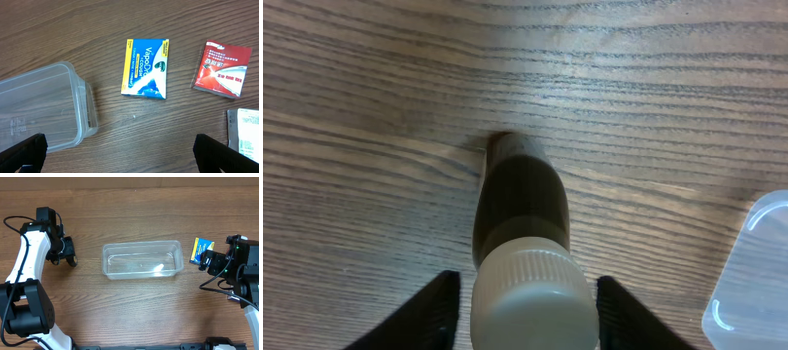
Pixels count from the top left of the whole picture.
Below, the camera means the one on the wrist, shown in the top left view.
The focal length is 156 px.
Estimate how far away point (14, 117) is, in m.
0.363
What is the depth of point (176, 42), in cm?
31.5
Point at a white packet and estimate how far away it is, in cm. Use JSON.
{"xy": [251, 134], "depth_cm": 22.2}
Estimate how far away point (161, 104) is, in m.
0.296
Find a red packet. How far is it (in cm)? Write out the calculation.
Location: (221, 69)
Opposite edges: (214, 94), (227, 45)
Span in the image = sqrt((227 - 214)^2 + (94 - 45)^2) = 51 px
Real span: about 8.7 cm
Distance = focal length * real span / span in the image = 156 * 8.7 / 51 = 26.6 cm
